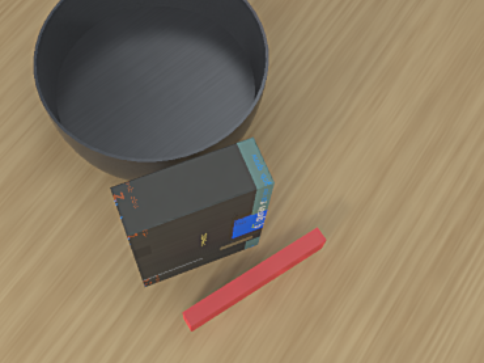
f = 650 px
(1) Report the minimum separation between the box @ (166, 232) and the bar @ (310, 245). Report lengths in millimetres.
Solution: 14 mm
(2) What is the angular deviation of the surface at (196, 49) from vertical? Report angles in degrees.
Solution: 90°
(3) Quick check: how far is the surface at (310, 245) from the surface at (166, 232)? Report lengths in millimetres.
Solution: 108 mm
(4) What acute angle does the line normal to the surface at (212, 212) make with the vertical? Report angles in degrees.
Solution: 90°
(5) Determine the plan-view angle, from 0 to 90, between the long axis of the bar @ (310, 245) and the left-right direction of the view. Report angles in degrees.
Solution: 33°
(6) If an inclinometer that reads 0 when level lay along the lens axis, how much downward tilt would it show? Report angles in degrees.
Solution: 68°
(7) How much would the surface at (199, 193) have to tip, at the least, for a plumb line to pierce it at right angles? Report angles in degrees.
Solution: 0°
